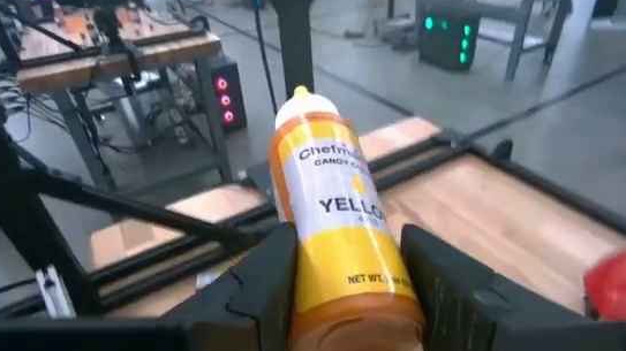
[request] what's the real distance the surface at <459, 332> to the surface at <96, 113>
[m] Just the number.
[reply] 3.07
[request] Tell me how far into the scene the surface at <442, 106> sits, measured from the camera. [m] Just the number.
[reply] 2.89
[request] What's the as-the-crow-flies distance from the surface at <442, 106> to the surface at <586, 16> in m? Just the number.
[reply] 3.05
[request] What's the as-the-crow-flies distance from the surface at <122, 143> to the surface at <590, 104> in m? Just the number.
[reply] 3.26
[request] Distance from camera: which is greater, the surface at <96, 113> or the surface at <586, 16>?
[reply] surface at <586, 16>
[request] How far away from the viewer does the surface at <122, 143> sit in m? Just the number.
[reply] 2.25
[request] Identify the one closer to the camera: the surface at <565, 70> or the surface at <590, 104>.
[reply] surface at <590, 104>
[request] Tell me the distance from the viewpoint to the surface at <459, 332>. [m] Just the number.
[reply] 0.07
